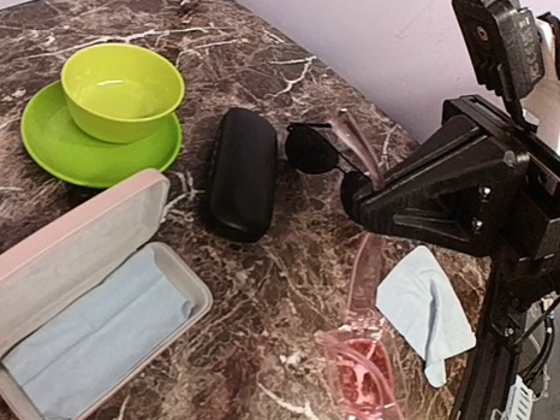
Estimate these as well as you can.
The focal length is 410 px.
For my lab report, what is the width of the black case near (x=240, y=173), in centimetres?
~6.3 cm

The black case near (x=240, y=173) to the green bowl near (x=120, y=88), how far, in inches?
~6.1 in

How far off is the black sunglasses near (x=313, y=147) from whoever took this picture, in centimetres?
~41.8 cm

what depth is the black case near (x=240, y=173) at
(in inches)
~14.2 in

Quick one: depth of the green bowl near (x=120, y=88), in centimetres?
~38.1 cm

